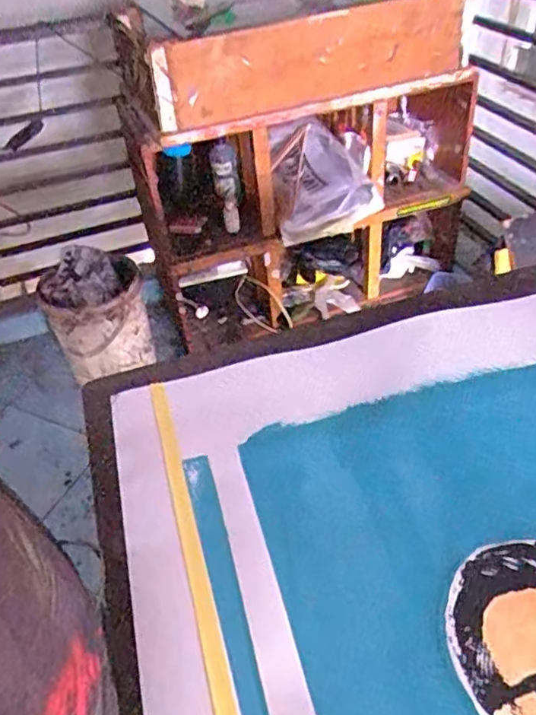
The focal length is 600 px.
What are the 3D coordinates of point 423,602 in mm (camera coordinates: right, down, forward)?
(155, 244, 604)

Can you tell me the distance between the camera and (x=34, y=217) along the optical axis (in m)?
2.624

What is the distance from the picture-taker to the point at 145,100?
1496mm

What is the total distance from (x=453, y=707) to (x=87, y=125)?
1.868m

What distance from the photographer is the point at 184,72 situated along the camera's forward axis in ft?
4.547

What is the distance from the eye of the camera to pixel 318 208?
1.901 m

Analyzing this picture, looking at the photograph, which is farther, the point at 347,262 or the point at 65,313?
the point at 347,262

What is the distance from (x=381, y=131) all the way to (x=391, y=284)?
0.529 meters

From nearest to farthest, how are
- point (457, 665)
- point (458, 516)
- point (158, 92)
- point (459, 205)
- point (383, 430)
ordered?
point (457, 665) → point (458, 516) → point (383, 430) → point (158, 92) → point (459, 205)

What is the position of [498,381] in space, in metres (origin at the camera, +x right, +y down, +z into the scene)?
(0.304, 0.032, 0.801)

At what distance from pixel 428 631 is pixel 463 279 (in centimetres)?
158.6

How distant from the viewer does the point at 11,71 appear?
1.998 m

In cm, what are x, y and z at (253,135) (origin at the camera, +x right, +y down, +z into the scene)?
(-3.9, -60.1, 163.3)

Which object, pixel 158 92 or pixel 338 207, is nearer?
pixel 158 92

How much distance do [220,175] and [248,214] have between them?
14.0 cm

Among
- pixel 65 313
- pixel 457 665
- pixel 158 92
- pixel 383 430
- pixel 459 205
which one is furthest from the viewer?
pixel 459 205

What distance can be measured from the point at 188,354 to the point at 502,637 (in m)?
1.575

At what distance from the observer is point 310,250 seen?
2094mm

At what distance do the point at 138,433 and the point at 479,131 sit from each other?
168.4 centimetres

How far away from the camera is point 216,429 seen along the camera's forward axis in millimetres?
788

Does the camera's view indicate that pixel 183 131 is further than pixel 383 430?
Yes

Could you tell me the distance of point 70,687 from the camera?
31.1 cm

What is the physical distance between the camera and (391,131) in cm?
200.2
